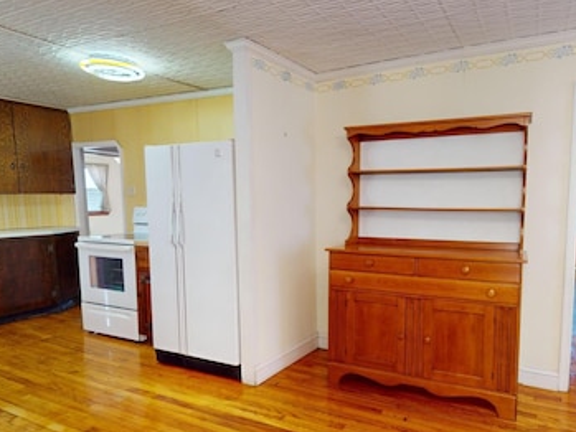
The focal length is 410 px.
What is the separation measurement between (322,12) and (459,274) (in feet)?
5.63

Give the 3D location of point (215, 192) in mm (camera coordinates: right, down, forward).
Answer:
(-485, -162, 3116)

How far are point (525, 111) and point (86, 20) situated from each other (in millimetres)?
2812

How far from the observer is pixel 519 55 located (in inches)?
103

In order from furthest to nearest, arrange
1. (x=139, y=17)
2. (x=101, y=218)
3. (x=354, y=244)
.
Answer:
1. (x=101, y=218)
2. (x=354, y=244)
3. (x=139, y=17)

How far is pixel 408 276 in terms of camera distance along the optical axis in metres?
2.53

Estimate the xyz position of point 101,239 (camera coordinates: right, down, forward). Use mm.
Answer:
(-1688, 241, 4236)

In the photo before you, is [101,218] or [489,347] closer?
[489,347]

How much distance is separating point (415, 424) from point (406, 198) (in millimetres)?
1594

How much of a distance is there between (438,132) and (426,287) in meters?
1.18

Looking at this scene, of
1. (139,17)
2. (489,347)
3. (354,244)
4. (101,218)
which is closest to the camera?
(489,347)

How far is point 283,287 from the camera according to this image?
128 inches

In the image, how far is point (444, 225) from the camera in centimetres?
293

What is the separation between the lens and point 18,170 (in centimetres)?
528

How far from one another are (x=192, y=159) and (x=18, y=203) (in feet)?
11.5

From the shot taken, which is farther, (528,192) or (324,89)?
(324,89)

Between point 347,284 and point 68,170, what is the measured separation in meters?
4.34

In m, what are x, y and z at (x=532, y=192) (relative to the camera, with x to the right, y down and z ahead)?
(1.66, -0.16, 2.57)

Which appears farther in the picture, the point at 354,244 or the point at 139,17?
the point at 354,244

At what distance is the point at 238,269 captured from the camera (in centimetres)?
305

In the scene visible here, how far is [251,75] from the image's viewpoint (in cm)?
292

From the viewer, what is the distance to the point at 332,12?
239 centimetres

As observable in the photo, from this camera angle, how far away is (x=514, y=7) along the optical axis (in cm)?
217
